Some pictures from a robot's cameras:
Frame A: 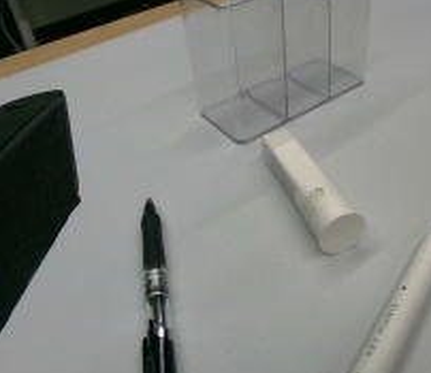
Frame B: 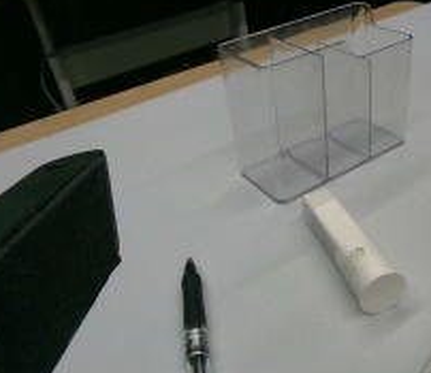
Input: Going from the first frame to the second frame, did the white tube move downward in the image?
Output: Yes.
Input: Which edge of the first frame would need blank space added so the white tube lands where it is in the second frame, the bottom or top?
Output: Top.
